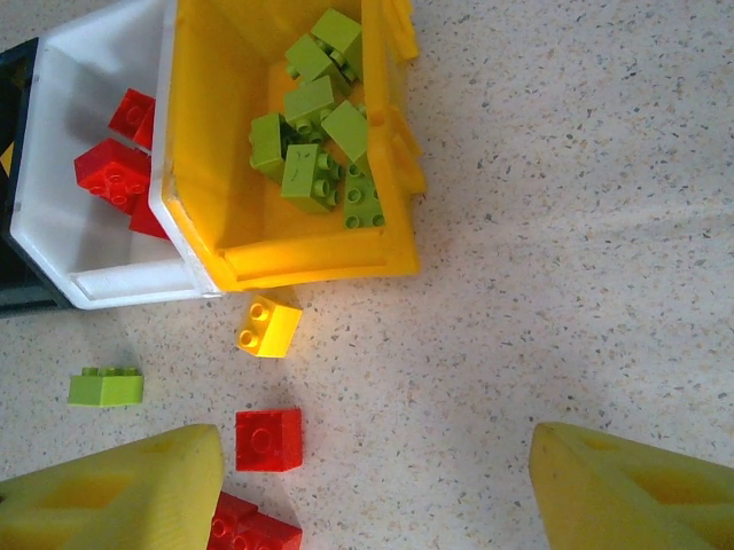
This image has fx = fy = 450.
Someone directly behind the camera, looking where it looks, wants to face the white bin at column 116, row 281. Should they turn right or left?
left

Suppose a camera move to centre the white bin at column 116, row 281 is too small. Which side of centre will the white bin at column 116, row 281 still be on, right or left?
left

